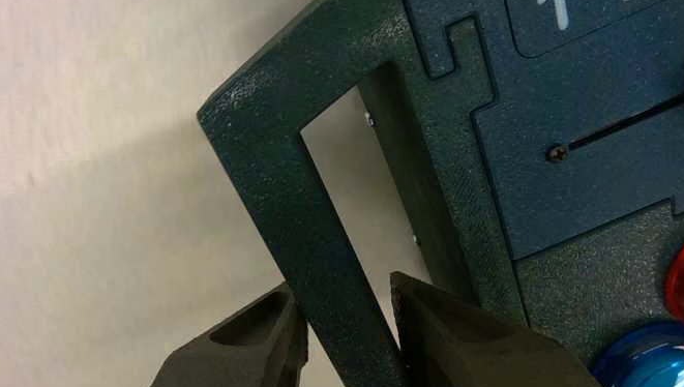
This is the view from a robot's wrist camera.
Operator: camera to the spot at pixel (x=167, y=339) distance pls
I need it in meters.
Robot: 0.198 m
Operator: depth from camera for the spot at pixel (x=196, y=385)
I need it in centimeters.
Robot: 7.1 cm
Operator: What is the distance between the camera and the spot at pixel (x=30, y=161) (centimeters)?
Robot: 16.0 cm
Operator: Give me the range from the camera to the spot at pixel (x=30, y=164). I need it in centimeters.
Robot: 16.0 cm
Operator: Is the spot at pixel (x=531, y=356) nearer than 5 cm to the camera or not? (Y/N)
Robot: N
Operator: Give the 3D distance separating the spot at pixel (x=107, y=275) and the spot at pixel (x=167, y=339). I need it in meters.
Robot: 0.041 m
